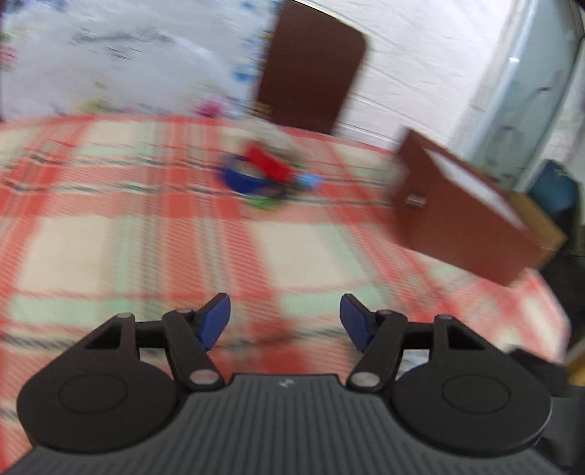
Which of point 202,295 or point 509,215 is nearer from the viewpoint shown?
point 202,295

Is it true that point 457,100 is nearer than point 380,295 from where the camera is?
No

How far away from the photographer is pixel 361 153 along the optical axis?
48.7 centimetres

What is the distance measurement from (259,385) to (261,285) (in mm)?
144

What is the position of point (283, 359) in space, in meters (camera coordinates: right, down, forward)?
(-0.001, 0.079, 0.163)

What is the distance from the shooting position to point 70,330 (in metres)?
0.121

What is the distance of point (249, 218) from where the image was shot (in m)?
0.257

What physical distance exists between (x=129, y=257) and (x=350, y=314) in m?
0.157

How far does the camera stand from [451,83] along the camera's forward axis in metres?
0.562

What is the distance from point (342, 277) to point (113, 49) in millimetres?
440

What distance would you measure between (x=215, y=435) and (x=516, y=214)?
1.857 ft

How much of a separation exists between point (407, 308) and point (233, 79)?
1.358ft

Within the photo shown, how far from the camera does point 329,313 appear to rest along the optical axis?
206 millimetres

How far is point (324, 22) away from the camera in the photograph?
14.31 inches

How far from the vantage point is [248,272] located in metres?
0.209

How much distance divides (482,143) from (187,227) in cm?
101.7

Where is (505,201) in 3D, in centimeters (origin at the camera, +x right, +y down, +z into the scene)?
(43.8, -7.0, 41.0)

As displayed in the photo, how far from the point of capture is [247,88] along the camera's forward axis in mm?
413

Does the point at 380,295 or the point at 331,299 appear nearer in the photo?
the point at 331,299

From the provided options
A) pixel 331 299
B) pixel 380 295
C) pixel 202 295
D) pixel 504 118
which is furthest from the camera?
pixel 504 118

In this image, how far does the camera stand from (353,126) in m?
0.574

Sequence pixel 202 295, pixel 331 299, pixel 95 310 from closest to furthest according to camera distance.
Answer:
pixel 95 310 < pixel 202 295 < pixel 331 299

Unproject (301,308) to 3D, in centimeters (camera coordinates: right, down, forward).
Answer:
(1.2, 5.4, 20.0)
